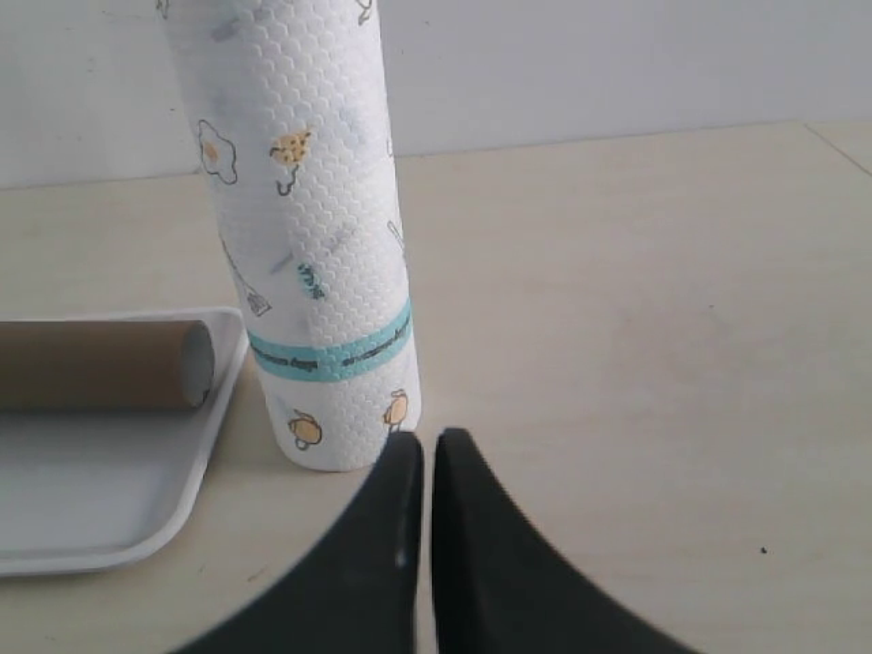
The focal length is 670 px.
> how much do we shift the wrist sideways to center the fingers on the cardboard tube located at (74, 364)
left by 19.4 centimetres
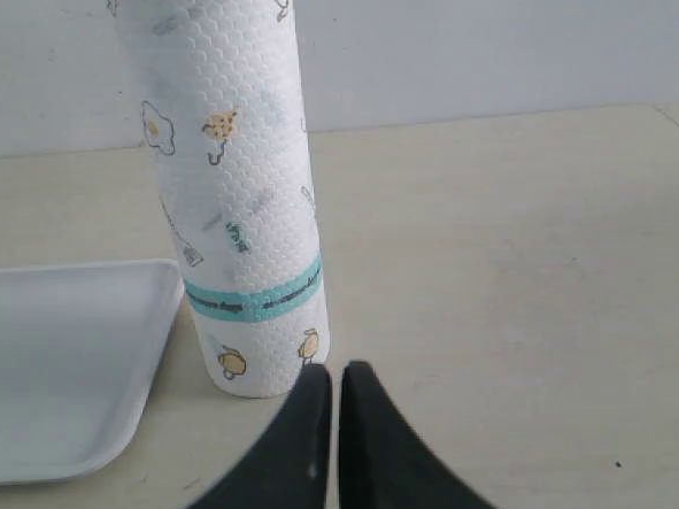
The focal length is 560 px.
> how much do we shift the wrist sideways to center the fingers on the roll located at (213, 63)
left by 5.1 centimetres
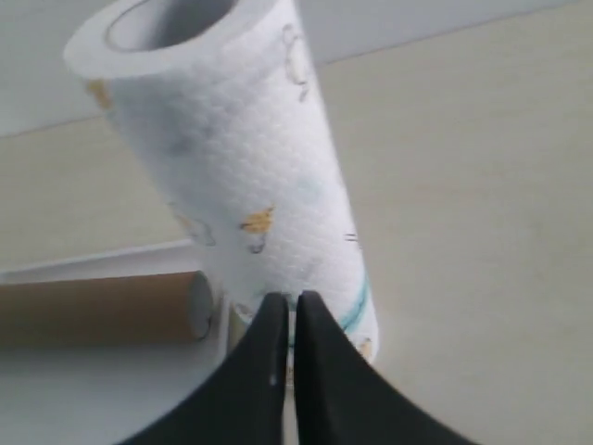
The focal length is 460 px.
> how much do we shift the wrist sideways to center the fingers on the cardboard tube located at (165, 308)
left by 9.0 centimetres
